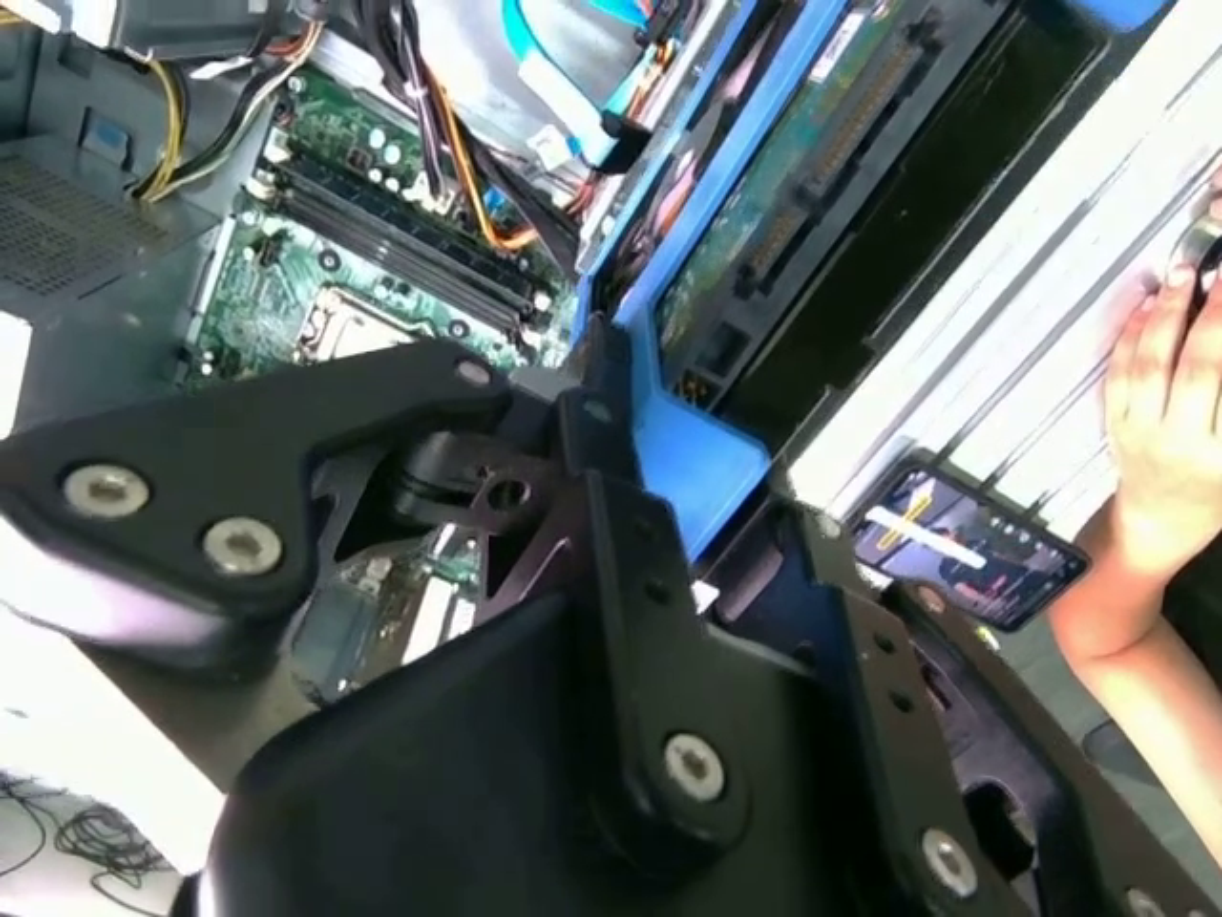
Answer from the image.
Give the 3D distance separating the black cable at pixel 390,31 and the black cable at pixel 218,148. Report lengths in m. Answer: 0.130
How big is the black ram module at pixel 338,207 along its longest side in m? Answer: 0.140
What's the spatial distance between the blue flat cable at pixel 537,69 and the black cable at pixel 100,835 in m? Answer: 2.527
